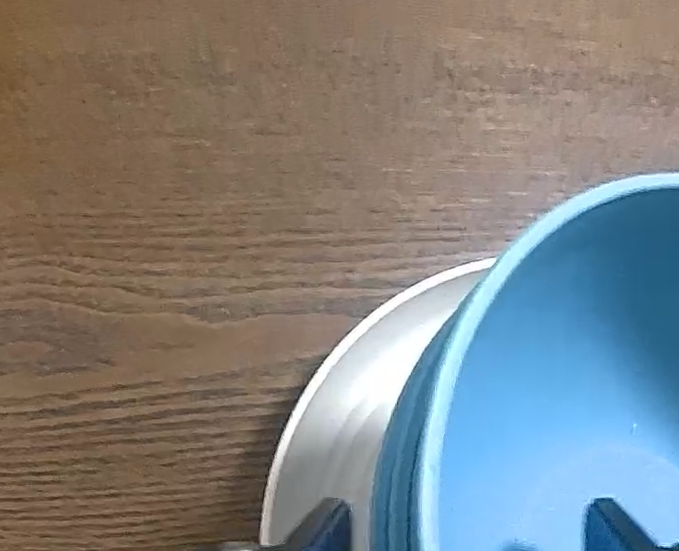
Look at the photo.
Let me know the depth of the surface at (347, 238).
0.268 m
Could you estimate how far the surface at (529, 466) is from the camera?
0.164 m
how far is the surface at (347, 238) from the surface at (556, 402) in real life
0.120 m
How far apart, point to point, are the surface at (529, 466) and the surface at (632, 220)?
0.062 m
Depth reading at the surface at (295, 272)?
0.259 m
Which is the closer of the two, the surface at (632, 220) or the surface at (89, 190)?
the surface at (632, 220)
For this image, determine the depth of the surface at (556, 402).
0.168 m
